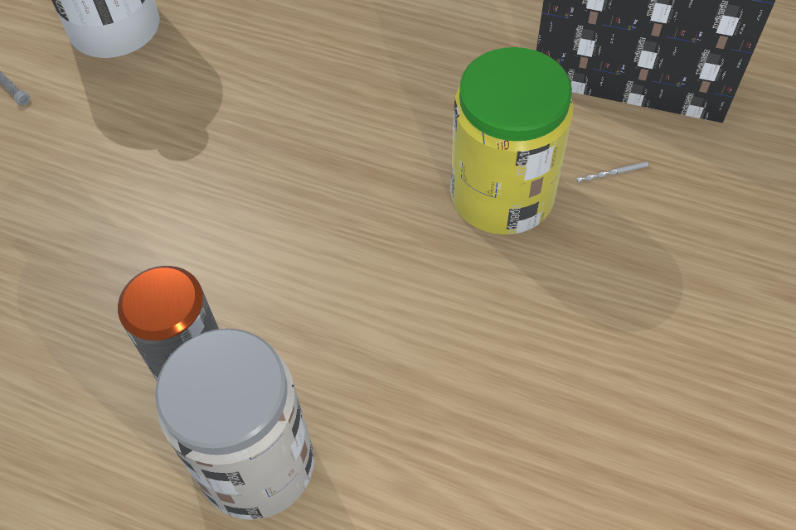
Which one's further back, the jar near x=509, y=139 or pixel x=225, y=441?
the jar near x=509, y=139
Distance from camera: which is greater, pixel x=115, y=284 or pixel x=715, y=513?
pixel x=115, y=284
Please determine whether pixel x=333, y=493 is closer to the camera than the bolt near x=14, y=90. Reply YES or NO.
YES
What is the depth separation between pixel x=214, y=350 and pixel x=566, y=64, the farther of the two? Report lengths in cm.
25.4 cm
